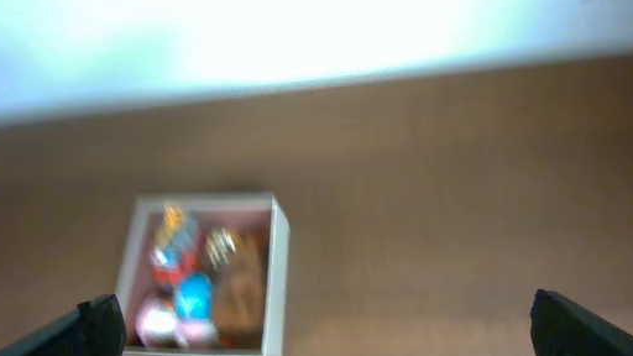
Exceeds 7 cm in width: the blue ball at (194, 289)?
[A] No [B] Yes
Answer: [A] No
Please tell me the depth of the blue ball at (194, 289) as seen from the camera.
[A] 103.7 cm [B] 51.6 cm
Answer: [B] 51.6 cm
